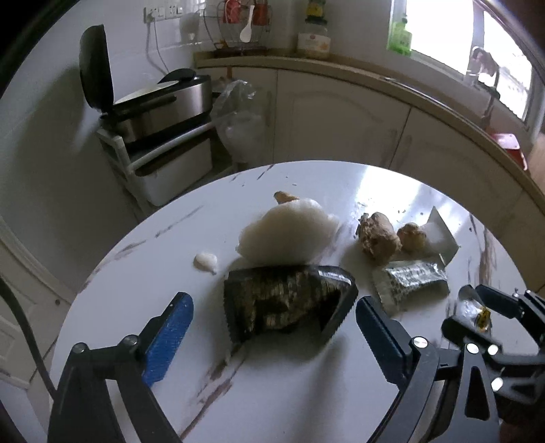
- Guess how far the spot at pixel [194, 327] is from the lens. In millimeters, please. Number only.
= 133
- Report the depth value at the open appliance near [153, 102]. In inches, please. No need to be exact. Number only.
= 18
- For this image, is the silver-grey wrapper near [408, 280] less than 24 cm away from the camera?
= yes
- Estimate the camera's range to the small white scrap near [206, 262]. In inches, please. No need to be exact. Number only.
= 7
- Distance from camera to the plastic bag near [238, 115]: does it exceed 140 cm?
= no
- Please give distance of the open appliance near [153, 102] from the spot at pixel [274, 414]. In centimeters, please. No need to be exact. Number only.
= 69
